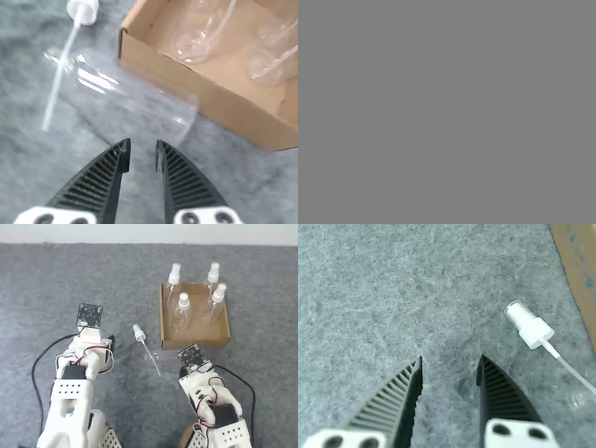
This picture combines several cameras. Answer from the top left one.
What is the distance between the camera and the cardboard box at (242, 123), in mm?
164 mm.
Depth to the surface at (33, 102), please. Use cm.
16.9 cm.
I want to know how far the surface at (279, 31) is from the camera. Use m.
0.222 m.
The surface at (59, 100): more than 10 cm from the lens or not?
Yes.
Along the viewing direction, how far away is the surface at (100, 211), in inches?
3.1 in.
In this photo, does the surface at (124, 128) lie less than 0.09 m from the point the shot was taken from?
No.
